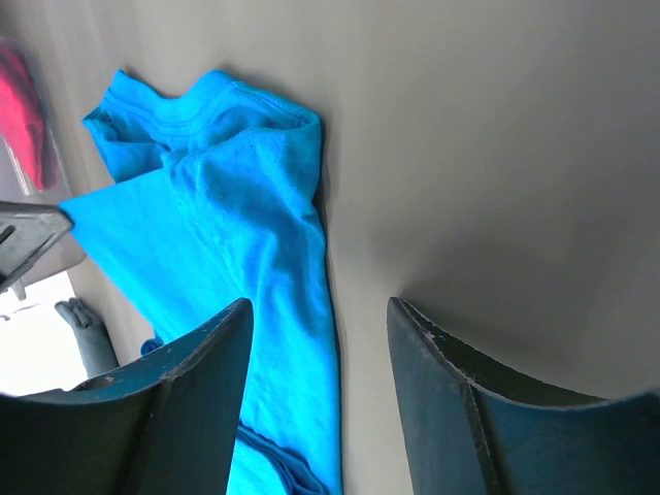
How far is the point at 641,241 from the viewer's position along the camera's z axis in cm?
9.1

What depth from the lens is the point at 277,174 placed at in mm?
164

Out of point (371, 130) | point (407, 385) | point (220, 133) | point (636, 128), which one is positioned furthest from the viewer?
point (220, 133)

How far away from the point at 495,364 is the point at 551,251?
3.8cm

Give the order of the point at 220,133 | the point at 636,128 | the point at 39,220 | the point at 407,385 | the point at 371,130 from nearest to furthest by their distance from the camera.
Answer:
the point at 636,128
the point at 407,385
the point at 371,130
the point at 220,133
the point at 39,220

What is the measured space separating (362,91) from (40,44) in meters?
0.45

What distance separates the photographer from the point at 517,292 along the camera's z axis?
0.12 meters

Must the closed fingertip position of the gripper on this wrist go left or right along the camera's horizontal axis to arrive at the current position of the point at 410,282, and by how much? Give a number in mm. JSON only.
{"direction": "right", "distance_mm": 33}

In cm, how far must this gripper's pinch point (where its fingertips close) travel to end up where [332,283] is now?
2.9

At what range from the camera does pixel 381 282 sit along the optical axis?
15.6 centimetres

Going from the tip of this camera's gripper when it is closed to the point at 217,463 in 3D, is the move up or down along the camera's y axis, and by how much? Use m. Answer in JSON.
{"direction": "down", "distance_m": 0.033}

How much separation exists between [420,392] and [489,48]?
0.292 feet

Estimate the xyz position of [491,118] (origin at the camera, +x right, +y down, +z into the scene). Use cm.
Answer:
(4.3, -3.5, 10.7)

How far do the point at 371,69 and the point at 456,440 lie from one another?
4.32 inches

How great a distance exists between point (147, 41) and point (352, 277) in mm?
193

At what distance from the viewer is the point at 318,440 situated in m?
0.21

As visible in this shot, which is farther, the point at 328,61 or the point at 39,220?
the point at 39,220

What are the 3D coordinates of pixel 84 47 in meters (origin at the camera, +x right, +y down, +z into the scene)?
(-0.198, -0.163, 0.321)

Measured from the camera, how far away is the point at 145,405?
0.06m

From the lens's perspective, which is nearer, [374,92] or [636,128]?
[636,128]

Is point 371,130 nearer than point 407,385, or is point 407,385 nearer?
point 407,385

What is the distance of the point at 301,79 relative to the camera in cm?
15.4

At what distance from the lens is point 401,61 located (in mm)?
122

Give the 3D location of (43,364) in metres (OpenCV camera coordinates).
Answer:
(-0.594, 0.236, 0.829)

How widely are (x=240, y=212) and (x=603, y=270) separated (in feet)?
0.46

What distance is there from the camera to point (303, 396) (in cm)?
20.8

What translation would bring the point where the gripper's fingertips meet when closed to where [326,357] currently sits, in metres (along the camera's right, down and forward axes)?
(0.002, 0.029, 0.038)
